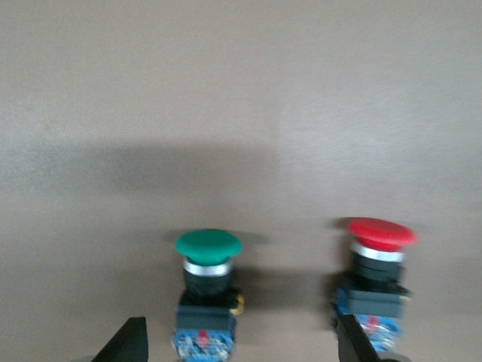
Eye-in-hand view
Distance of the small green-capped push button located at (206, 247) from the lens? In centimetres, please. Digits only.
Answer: 18.4
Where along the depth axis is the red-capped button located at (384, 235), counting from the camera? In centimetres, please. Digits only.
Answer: 18.2
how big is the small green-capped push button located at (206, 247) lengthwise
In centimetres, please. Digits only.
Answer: 3.7
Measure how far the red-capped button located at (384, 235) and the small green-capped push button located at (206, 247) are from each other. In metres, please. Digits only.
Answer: 0.100
